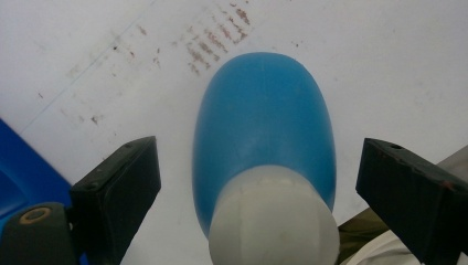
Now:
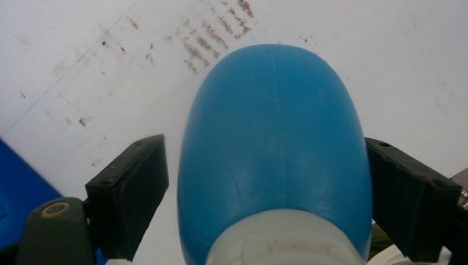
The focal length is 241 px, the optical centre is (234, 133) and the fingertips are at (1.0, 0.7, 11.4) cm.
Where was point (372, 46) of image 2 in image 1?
[356, 50]
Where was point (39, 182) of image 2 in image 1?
[53, 175]
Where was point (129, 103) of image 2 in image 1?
[137, 102]
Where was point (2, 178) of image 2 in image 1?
[22, 170]
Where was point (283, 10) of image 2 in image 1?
[276, 18]
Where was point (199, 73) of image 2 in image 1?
[201, 75]
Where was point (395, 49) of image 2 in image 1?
[377, 52]
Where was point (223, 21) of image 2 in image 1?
[223, 28]
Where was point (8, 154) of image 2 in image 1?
[26, 148]
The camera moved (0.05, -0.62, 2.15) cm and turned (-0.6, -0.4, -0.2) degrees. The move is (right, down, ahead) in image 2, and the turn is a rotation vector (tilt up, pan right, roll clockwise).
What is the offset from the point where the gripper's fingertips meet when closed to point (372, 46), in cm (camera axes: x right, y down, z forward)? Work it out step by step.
Same point in image 1: (356, 50)
Lens distortion: small
Corrected for the turn = (356, 50) rotated by (0.6, 0.4, 0.2) degrees = (359, 47)
Parallax in x = 359 − 372 = -13 px
Pixels from centre = 359 − 234 = 125 px
Depth = (focal length × move right − pixels from centre × move ahead) ÷ parallax = (241 × 0.05 − 125 × 2.15) ÷ (-13) = (12.05 − 268.75) ÷ (-13) = -256.7 ÷ (-13) = 19.7 cm
Right of the camera ≈ 11.4 cm
Down from the camera ≈ -7.2 cm
Offset = (right, down, depth) − fingertips = (11.4, -7.2, 19.7) − (1.0, 0.7, 11.4) = (10.4, -7.9, 8.3) cm
Would the fingertips close on that exact spot? no
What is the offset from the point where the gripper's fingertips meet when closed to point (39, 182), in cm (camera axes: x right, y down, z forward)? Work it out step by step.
Same point in image 1: (53, 175)
Lens distortion: small
Corrected for the turn = (53, 175) rotated by (0.6, 0.4, 0.2) degrees = (56, 172)
Parallax in x = 56 − 39 = 17 px
Pixels from centre = 56 − 234 = -178 px
Depth = (focal length × move right − pixels from centre × move ahead) ÷ parallax = (241 × 0.05 − (-178) × 2.15) ÷ 17 = (12.05 − (-382.7)) ÷ 17 = 394.75 ÷ 17 = 23.2 cm
Right of the camera ≈ -19.0 cm
Down from the camera ≈ 4.8 cm
Offset = (right, down, depth) − fingertips = (-19.0, 4.8, 23.2) − (1.0, 0.7, 11.4) = (-20.0, 4.1, 11.8) cm
Would the fingertips close on that exact spot? no
